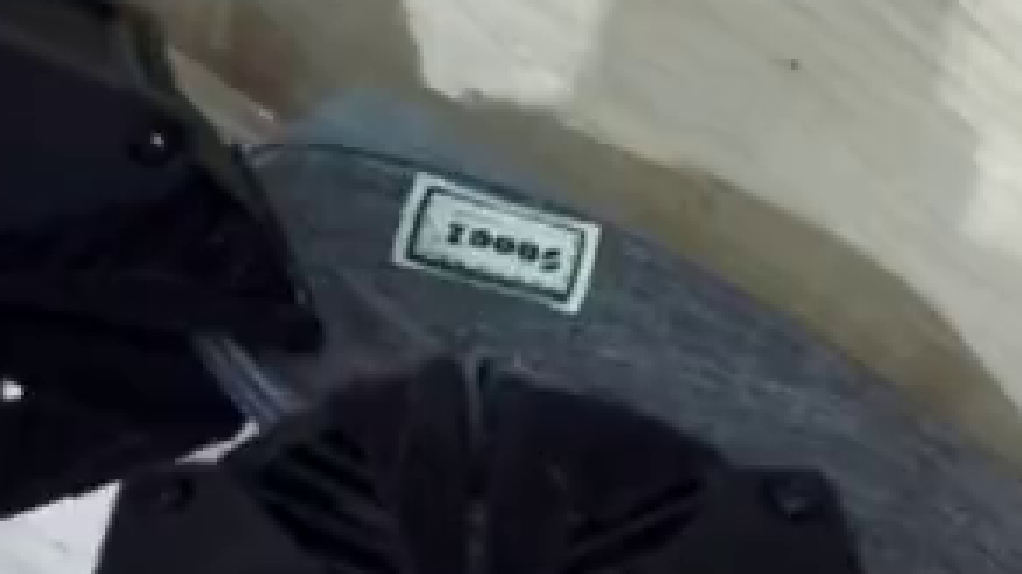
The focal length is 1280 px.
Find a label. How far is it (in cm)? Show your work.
Pixel: (491, 239)
Endpoints: (402, 216), (593, 271)
Apparent size = √((593 − 402)² + (271 − 216)²) = 199 px
True size ≈ 3.7 cm
Distance from the camera = focal length × true size / apparent size = 1280 × 3.7 / 199 = 23.8 cm
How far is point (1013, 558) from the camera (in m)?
0.228
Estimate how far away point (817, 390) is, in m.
0.238
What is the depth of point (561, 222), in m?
0.245
